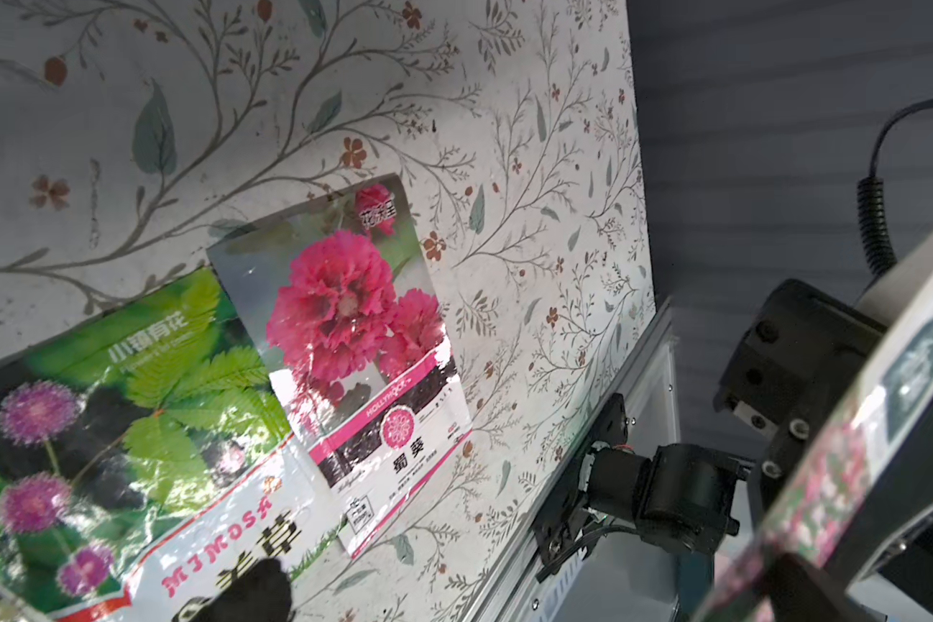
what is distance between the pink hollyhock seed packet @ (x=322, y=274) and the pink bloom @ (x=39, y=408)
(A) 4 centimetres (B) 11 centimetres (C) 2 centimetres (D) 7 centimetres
B
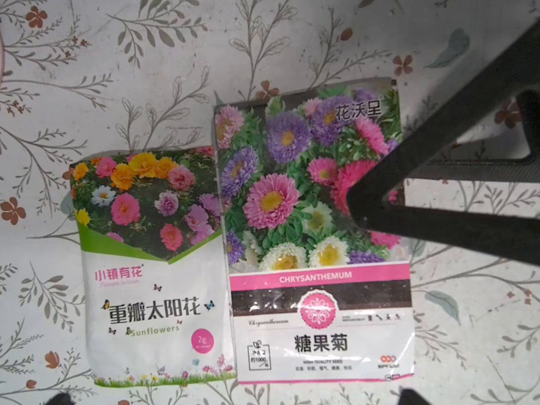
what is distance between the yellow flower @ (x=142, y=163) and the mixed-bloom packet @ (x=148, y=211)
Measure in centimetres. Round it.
3 centimetres
